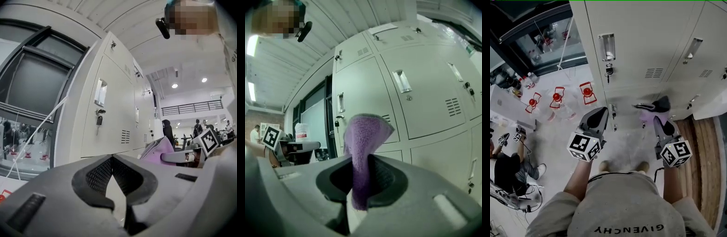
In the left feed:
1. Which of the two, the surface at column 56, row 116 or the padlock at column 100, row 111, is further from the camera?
The surface at column 56, row 116 is farther.
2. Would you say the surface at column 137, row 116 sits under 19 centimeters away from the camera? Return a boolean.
false
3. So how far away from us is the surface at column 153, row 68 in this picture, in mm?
It's 1453 millimeters away.
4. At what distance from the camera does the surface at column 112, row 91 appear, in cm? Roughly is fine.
Approximately 29 centimeters.
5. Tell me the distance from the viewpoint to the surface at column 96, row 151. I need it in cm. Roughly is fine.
About 20 centimeters from the camera.
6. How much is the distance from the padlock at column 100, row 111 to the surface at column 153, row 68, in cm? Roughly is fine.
roughly 199 centimeters
